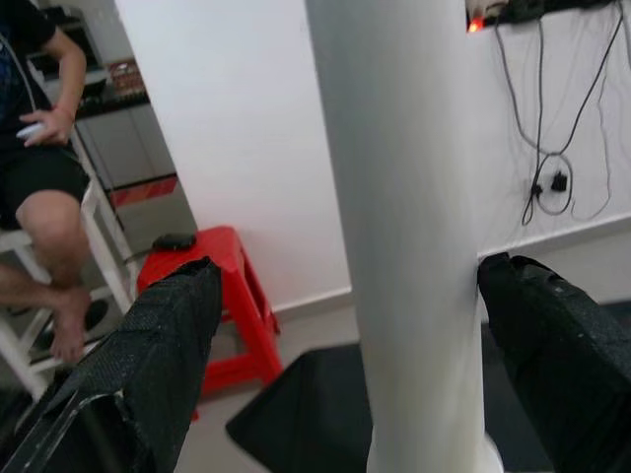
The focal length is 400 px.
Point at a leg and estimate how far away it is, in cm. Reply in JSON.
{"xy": [403, 198], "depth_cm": 8.7}
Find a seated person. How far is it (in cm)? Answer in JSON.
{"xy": [38, 187], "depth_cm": 98.1}
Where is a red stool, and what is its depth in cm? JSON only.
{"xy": [235, 264], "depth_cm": 96.6}
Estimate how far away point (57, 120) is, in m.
1.03
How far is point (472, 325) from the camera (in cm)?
10.3
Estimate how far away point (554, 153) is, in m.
1.23
